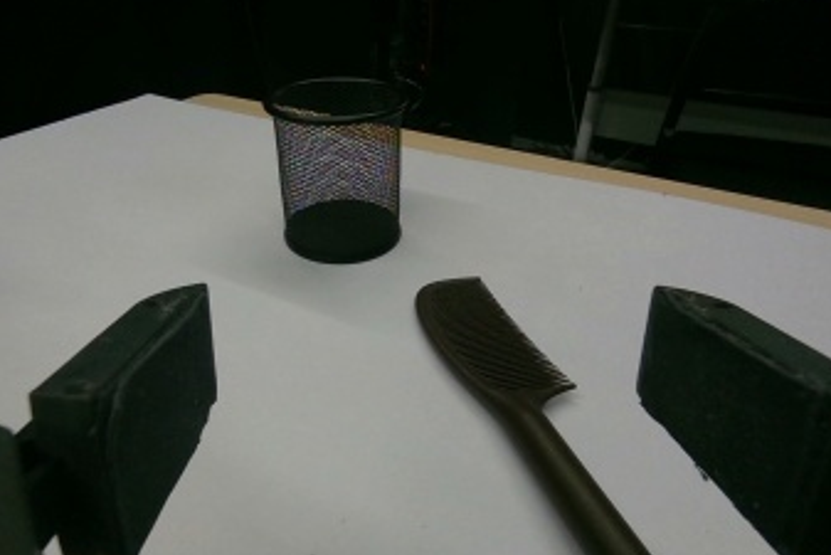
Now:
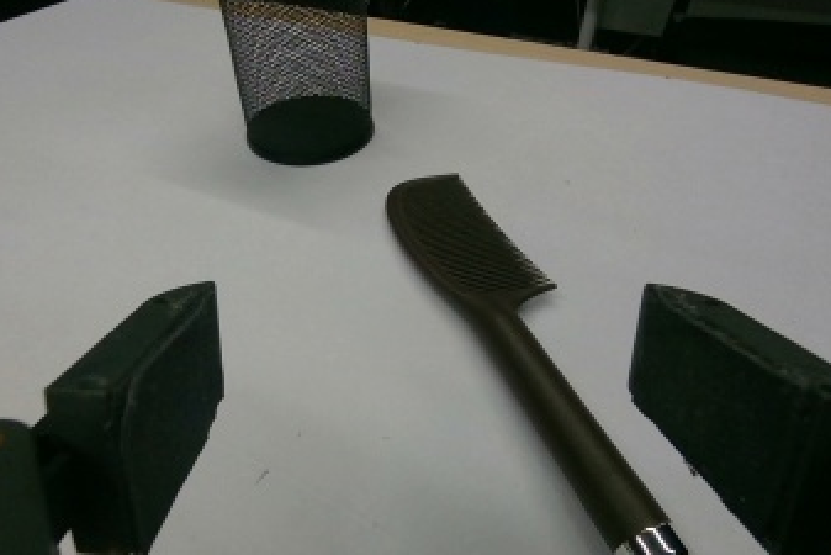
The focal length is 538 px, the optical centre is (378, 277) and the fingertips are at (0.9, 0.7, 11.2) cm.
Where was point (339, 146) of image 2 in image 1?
[369, 247]
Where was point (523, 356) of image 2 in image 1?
[551, 453]
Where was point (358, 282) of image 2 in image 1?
[391, 376]
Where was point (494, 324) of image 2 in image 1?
[522, 421]
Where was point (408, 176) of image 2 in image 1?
[435, 277]
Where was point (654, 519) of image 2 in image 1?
out of view
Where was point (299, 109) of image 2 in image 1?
[335, 212]
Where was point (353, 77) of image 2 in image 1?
[386, 185]
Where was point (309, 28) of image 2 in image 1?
[349, 140]
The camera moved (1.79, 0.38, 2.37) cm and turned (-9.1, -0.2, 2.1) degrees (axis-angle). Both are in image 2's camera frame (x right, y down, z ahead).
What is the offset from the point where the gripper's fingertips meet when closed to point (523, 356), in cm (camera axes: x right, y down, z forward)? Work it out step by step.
In image 1: (551, 453)
Lens distortion: small
With the camera's turn undone = (551, 453) rotated by (9.1, 0.2, -2.1) degrees = (551, 356)
Disparity in x = 551 - 523 = 28 px
Pixels from centre = 551 - 378 = 173 px
Depth = (focal length × move right - pixels from centre × move ahead) / disparity = (538 × 1.79 - 173 × 2.37) / 28 = (963.02 - 410.01) / 28 = 553.01 / 28 = 19.8 cm
Right of the camera = (x - centre x) × depth / focal length = (523 - 378) × 19.8 / 538 = 5.3 cm
Down from the camera = (y - centre y) × depth / focal length = (356 - 277) × 19.8 / 538 = 2.9 cm
Offset = (right, down, depth) - fingertips = (5.3, 2.9, 19.8) - (0.9, 0.7, 11.2) = (4.4, 2.2, 8.6) cm
Between the fingers? no
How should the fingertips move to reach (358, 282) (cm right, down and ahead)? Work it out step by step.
In image 1: (391, 376)
Lens distortion: small
With the camera's turn undone = (391, 376) rotated by (9.1, 0.2, -2.1) degrees = (395, 289)
Disparity in x = 395 - 358 = 37 px
Pixels from centre = 395 - 378 = 17 px
Depth = (focal length × move right - pixels from centre × move ahead) / disparity = (538 × 1.79 - 17 × 2.37) / 37 = (963.02 - 40.29) / 37 = 922.73 / 37 = 24.9 cm
Right of the camera = (x - centre x) × depth / focal length = (358 - 378) × 24.9 / 538 = -0.9 cm
Down from the camera = (y - centre y) × depth / focal length = (282 - 277) × 24.9 / 538 = 0.2 cm
Offset = (right, down, depth) - fingertips = (-0.9, 0.2, 24.9) - (0.9, 0.7, 11.2) = (-1.8, -0.5, 13.7) cm
Between the fingers? no
